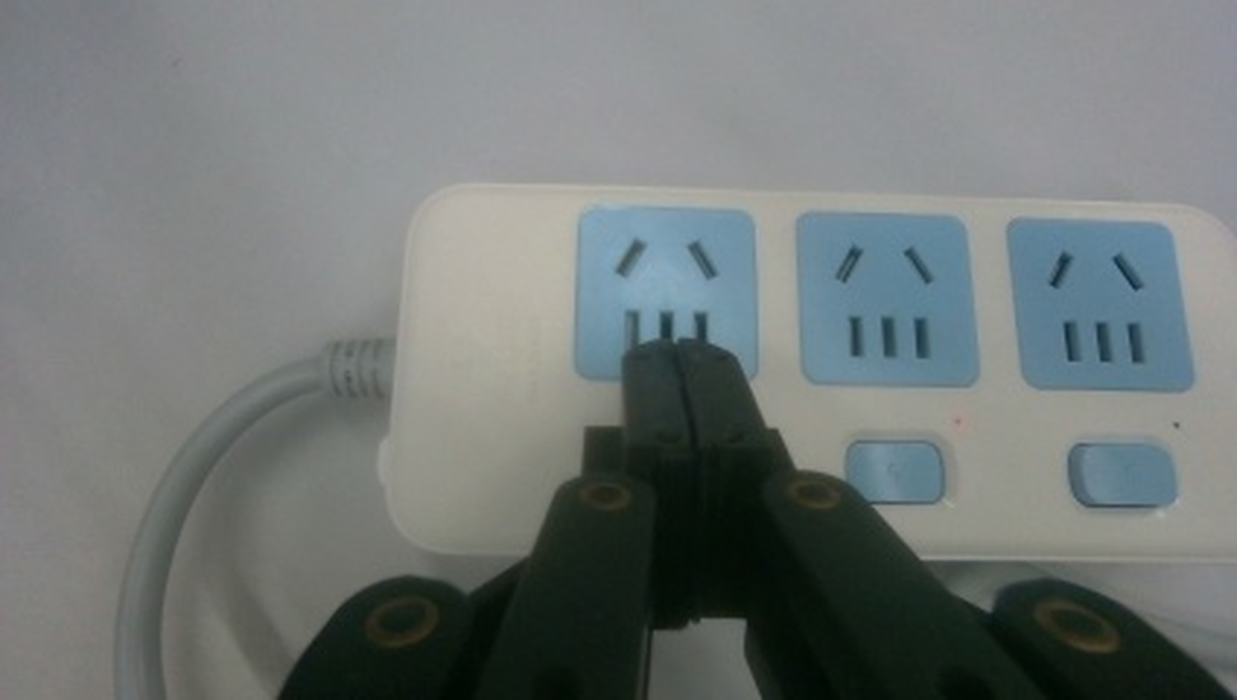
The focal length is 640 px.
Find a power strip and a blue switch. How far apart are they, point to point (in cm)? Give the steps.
Power strip: pixel (981, 342), depth ~ 12.0 cm
Blue switch: pixel (1121, 473), depth ~ 11.5 cm
Difference across the image ~ 3.3 cm
Depth difference = 12.0 - 11.5 = 0.5 cm
Straight-line distance = sqrt(difference across the image**2 + depth difference**2) = sqrt(3.3**2 + 0.5**2) = 3.3 cm
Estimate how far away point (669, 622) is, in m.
0.080
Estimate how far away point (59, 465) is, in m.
0.140
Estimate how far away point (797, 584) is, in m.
0.062
